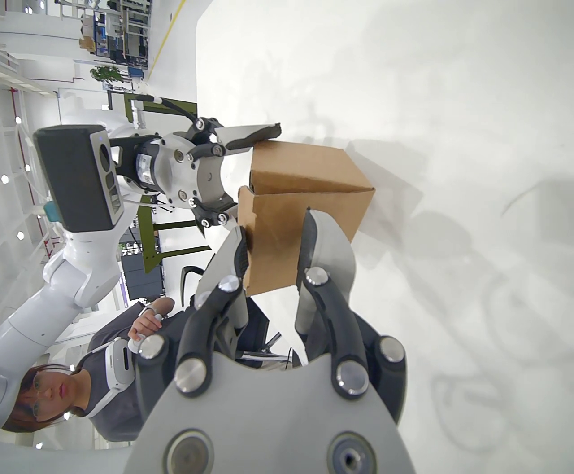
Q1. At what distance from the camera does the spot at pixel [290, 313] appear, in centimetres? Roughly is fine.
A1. 35 cm

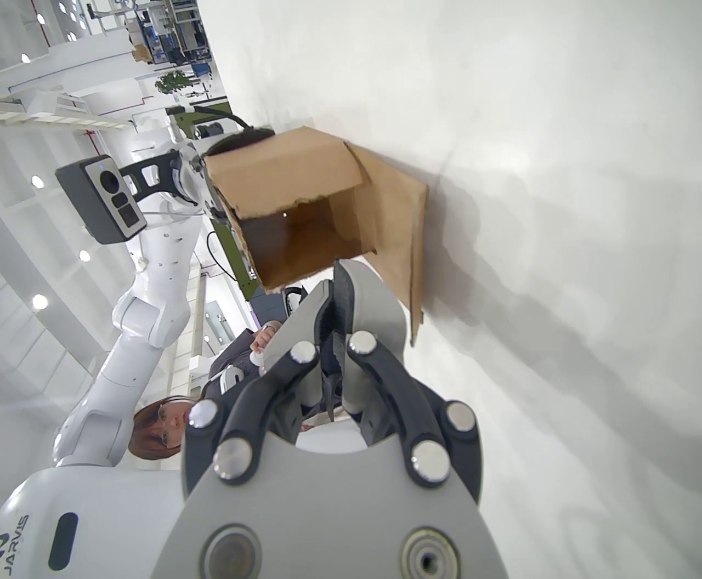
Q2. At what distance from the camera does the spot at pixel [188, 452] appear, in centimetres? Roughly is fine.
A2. 6 cm

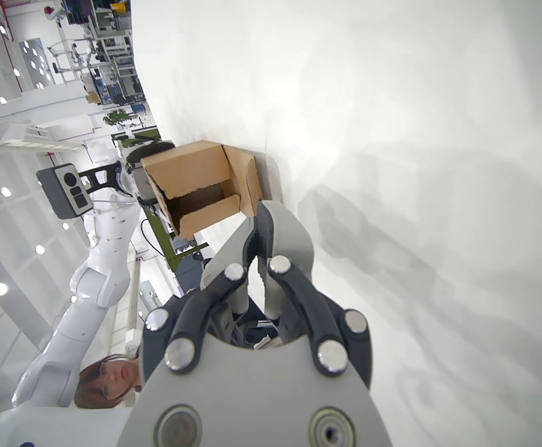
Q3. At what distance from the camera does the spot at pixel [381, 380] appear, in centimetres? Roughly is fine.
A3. 13 cm

